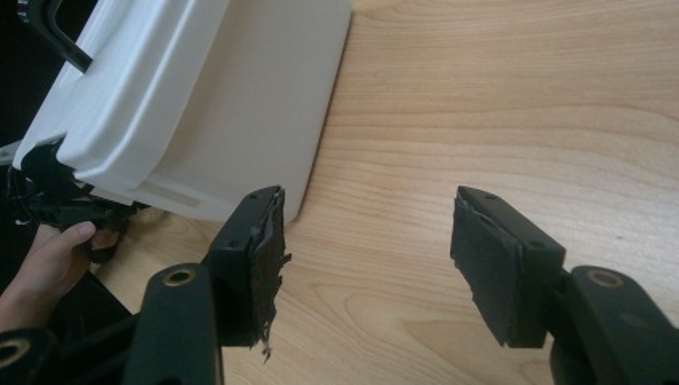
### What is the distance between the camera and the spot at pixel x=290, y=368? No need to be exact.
That's 22 cm.

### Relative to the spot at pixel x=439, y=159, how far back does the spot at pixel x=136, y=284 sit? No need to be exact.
The gap is 16 cm.

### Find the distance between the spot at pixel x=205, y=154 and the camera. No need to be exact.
Approximately 19 cm.

